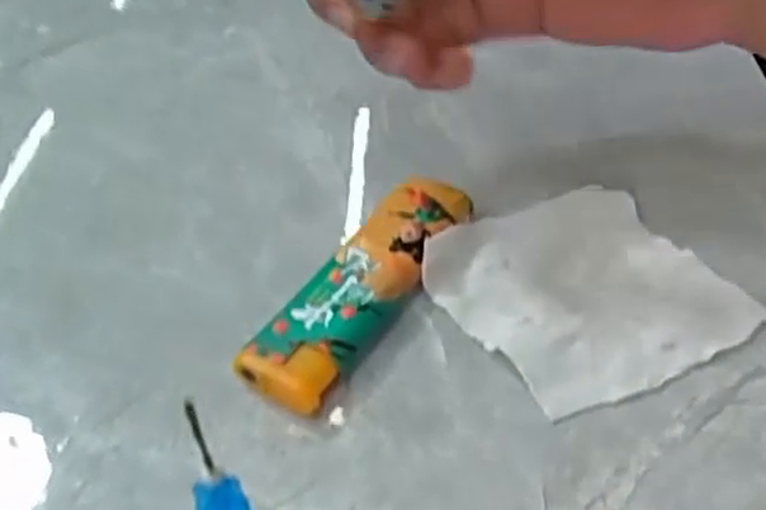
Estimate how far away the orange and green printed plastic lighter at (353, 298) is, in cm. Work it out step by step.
Opposite edges: (446, 183), (268, 398)
Real span: about 7.2 cm
Span in pixels = sqrt((446 - 268)^2 + (398 - 183)^2) = 279 px
Focal length: about 870 px
Depth = focal length * real span / span in pixels = 870 * 7.2 / 279 = 22.5 cm
